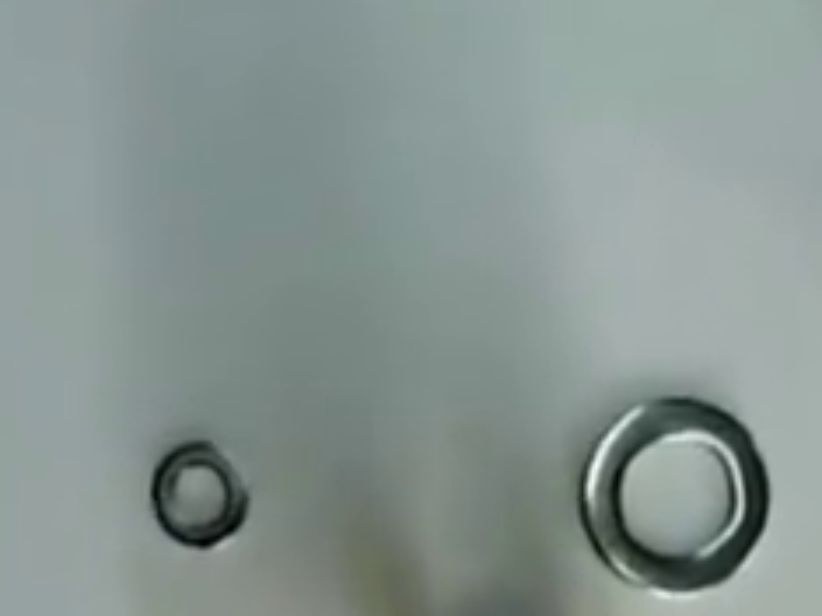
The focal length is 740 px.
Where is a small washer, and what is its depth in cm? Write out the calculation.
Pixel: (641, 428)
Endpoints: (675, 400), (675, 593)
Apparent size = 593 - 400 = 193 px
Actual size ≈ 3.4 cm
Depth = focal length × actual size / apparent size = 740 × 3.4 / 193 = 13.0 cm
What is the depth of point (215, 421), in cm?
13.0
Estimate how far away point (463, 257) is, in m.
0.137
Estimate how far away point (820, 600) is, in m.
0.122
